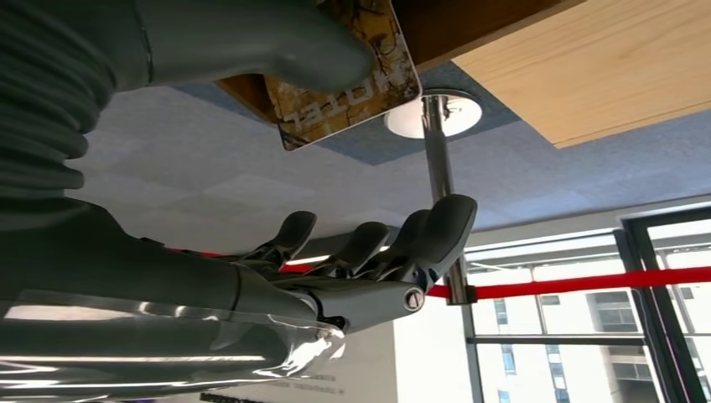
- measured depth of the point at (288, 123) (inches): 5.0
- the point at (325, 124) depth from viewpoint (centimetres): 11.9
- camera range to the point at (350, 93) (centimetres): 11.4
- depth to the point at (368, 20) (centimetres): 11.0
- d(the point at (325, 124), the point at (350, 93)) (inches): 0.5
